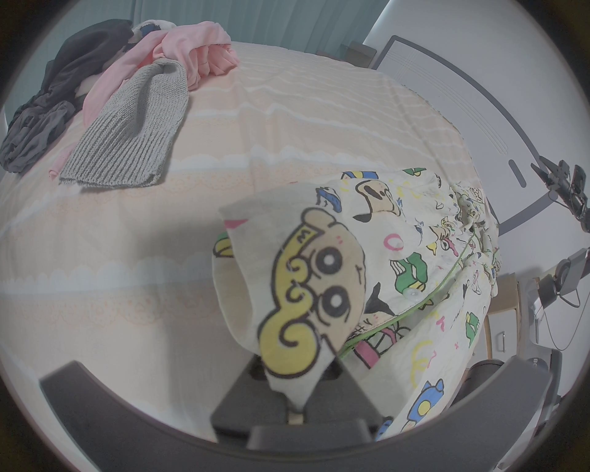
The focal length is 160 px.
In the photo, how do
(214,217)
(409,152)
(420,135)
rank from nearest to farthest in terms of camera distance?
(214,217) < (409,152) < (420,135)

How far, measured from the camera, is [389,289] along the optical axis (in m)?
0.097

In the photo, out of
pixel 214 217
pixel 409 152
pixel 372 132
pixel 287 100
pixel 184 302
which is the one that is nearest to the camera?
pixel 184 302

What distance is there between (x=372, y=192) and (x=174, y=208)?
0.124 meters

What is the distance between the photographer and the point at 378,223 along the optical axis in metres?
0.090

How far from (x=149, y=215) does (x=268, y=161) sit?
0.296ft

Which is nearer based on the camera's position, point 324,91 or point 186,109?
point 186,109

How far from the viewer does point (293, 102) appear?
0.178m

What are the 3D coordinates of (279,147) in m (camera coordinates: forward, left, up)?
(0.125, 0.013, 0.076)

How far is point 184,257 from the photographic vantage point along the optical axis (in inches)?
2.85

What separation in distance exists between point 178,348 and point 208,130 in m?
0.157

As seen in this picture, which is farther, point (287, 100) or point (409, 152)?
point (409, 152)

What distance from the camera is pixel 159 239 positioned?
71 millimetres

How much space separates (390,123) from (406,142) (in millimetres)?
70

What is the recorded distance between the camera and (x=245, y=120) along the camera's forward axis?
5.11 inches

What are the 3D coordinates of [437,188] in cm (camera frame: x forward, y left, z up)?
(15.8, -18.6, 6.1)

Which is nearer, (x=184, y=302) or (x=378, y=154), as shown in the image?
(x=184, y=302)

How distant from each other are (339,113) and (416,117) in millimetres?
531

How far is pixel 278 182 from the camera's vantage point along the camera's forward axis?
0.360 ft

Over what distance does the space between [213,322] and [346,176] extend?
128 mm

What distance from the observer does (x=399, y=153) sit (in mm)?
218

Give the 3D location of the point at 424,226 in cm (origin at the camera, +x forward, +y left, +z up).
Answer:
(13.1, -13.0, 1.0)

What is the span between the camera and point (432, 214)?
0.467 ft
